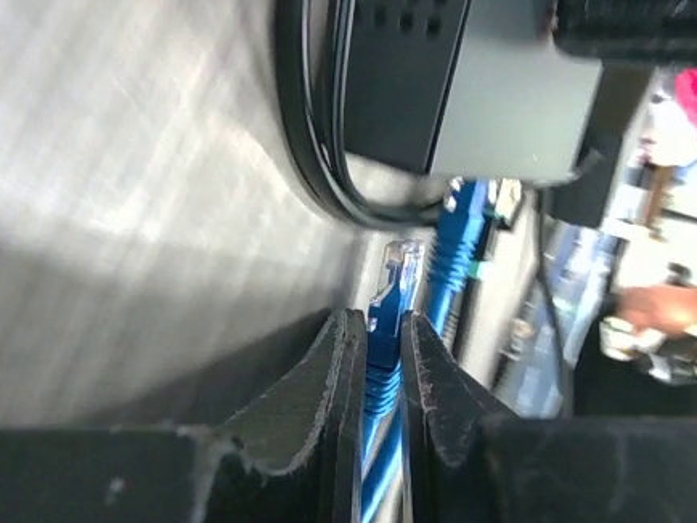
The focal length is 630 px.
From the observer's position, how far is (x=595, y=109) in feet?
1.055

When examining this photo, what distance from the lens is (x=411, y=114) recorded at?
0.104 meters

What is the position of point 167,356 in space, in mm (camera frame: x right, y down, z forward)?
(-28, 15, 99)

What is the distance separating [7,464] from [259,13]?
7.5 centimetres

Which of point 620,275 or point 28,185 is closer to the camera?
point 28,185

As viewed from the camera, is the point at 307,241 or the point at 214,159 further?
the point at 307,241

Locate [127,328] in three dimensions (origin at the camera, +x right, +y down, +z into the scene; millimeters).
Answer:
(-30, 9, 89)

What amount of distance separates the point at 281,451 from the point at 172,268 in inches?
1.41

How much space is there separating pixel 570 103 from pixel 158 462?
18.2 cm

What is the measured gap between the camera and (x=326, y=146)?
11.3 centimetres

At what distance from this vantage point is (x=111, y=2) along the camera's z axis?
0.231ft

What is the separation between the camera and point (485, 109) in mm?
118

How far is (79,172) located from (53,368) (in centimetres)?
2.5

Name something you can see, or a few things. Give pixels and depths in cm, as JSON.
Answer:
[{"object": "loose plug", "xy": [399, 279], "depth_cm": 15.1}]

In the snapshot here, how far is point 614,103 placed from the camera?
1.066ft

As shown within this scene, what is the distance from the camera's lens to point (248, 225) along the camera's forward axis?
107 millimetres

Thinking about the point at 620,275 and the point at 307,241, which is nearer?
the point at 307,241

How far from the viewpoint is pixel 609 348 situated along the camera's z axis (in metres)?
0.941
